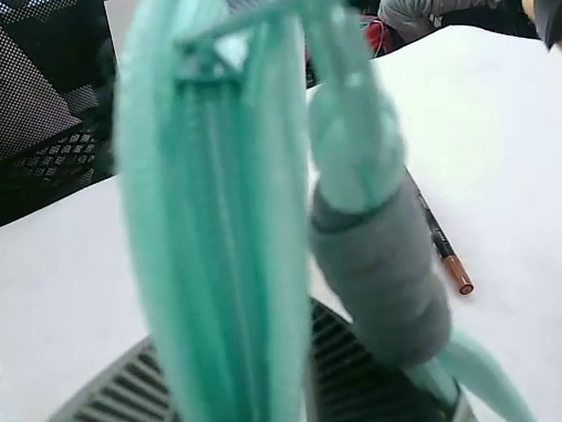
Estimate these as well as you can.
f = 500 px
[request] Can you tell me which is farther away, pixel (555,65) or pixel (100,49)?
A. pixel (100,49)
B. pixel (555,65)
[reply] A. pixel (100,49)
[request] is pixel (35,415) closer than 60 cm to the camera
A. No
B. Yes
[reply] B. Yes
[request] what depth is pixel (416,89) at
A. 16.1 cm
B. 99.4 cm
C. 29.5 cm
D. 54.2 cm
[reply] D. 54.2 cm
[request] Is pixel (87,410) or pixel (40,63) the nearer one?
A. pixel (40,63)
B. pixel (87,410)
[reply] B. pixel (87,410)
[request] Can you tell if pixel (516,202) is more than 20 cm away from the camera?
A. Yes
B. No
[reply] A. Yes
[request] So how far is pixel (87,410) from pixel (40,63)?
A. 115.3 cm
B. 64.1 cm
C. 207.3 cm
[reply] B. 64.1 cm
